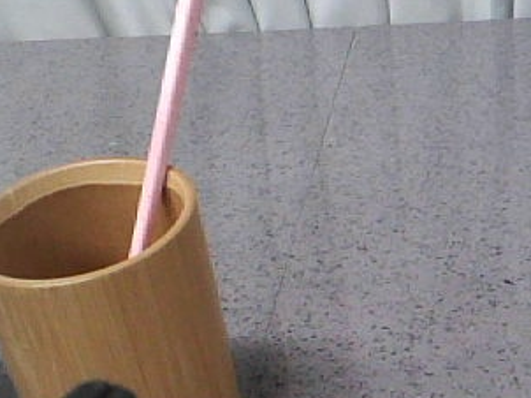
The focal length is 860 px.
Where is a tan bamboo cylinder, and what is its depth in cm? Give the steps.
Location: (78, 312)
Edge pixels: (9, 372), (224, 326)
Span in pixels = √((224 - 9)² + (372 - 326)²) = 220 px
Physical span ≈ 7.7 cm
Distance from the camera = focal length × physical span / span in pixels = 860 × 7.7 / 220 = 30.1 cm
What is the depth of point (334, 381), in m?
0.41
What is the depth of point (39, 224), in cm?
33.8
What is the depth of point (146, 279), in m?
0.29
